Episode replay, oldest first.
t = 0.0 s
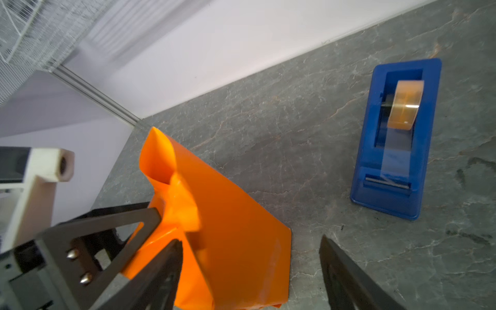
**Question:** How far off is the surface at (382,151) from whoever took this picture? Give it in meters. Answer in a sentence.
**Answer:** The photo places the surface at (382,151) at a depth of 0.177 meters.

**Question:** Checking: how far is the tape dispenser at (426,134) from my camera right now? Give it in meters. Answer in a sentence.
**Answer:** From the viewpoint of this photo, the tape dispenser at (426,134) is 0.162 meters away.

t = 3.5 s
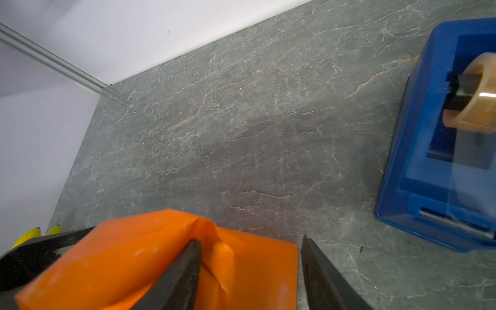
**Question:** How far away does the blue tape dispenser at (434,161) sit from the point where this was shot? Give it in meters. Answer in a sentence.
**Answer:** Along the camera's viewing axis, the blue tape dispenser at (434,161) is 0.122 meters out.

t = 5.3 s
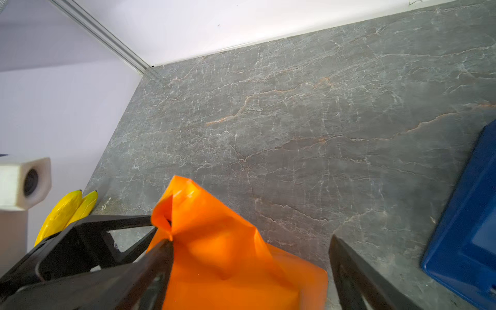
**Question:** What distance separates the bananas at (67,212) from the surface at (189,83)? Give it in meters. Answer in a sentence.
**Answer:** From the bananas at (67,212) to the surface at (189,83) it is 0.404 meters.

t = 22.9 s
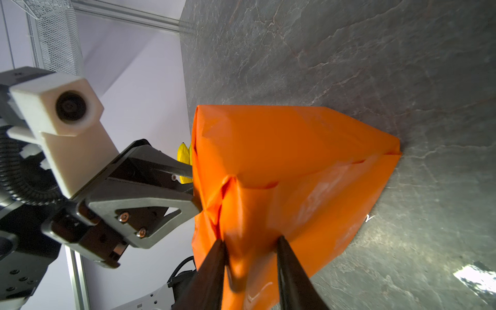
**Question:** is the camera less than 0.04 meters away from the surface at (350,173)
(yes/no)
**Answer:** No.

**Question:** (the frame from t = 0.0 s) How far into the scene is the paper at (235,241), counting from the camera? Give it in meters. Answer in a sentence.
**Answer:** The photo places the paper at (235,241) at a depth of 0.127 meters.

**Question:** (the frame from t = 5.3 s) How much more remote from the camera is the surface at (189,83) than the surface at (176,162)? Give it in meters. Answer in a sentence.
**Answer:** Compared with the surface at (176,162), the surface at (189,83) is farther from the lens by 0.092 meters.

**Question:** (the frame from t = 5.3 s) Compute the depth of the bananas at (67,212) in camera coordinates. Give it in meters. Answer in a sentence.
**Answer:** The bananas at (67,212) is at a depth of 0.404 meters.

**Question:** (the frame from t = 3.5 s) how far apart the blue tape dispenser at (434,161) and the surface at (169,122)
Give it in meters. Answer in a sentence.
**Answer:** The direct distance between the blue tape dispenser at (434,161) and the surface at (169,122) works out to 0.394 meters.

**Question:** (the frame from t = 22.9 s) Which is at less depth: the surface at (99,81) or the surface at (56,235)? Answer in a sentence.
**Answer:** From the camera's viewpoint, the closer of the surface at (99,81) and the surface at (56,235) is the surface at (56,235).

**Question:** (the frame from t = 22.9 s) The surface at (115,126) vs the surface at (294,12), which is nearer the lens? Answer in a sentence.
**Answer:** The nearer to the camera, of the surface at (115,126) and the surface at (294,12), is the surface at (294,12).

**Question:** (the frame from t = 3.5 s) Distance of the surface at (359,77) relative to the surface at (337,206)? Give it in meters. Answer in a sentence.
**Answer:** The surface at (337,206) and the surface at (359,77) sit about 0.151 meters from each other.

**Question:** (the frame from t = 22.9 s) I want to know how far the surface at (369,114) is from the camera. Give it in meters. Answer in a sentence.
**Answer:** The depth at the surface at (369,114) is 0.144 meters.

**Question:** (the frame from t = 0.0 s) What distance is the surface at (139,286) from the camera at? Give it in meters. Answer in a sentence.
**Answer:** In camera coordinates, the surface at (139,286) has a depth of 0.062 meters.

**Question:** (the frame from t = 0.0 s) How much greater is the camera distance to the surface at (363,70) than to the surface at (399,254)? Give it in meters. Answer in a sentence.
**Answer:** Along the optical axis, the surface at (363,70) is offset behind the surface at (399,254) by 0.124 meters.

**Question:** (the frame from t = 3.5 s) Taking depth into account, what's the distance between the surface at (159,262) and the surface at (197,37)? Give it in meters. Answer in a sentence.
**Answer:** The segment joining the surface at (159,262) and the surface at (197,37) has a length of 0.451 meters.

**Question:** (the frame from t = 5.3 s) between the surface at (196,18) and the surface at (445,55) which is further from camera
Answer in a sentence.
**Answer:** Of the surface at (196,18) and the surface at (445,55), the camera is farther from the surface at (196,18).

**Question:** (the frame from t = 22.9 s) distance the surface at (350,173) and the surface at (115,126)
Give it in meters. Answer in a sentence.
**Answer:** A straight line from the surface at (350,173) to the surface at (115,126) would be 0.726 meters long.

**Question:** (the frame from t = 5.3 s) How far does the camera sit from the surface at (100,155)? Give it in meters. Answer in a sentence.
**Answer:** The camera sees the surface at (100,155) at a depth of 0.555 meters.

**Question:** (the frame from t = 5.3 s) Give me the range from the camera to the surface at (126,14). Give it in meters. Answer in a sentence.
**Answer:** From where the picture was taken, the surface at (126,14) is about 0.470 meters away.

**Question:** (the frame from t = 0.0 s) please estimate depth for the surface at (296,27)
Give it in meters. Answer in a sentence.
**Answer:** The surface at (296,27) appears at a camera distance of 0.388 meters.

